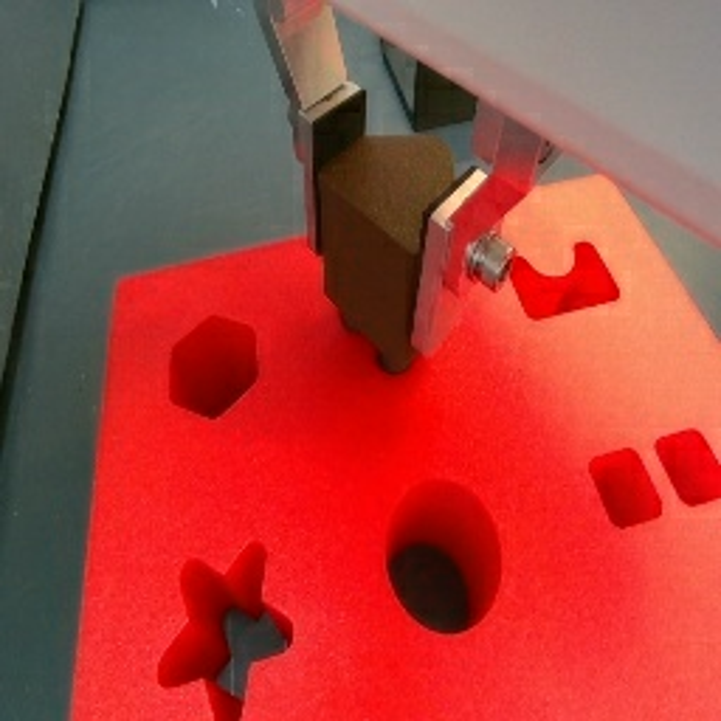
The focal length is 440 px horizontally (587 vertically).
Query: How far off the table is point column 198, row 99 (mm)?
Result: 0 mm
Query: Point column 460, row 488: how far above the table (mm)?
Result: 53 mm
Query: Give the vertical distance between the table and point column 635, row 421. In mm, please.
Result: 54 mm
